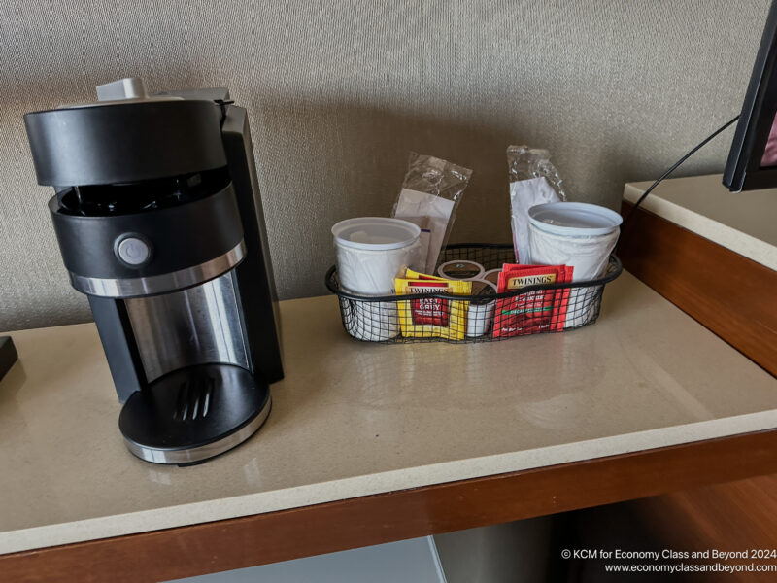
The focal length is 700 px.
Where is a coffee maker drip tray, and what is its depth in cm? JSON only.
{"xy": [194, 413], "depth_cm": 56.6}
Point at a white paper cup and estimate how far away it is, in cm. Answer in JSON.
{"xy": [574, 248], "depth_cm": 64.1}
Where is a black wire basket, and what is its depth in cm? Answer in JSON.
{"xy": [472, 308], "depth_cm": 65.1}
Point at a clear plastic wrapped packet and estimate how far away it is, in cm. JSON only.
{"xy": [431, 201], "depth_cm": 70.4}
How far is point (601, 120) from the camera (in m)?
0.800
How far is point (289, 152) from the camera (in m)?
0.734
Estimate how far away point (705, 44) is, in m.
0.786
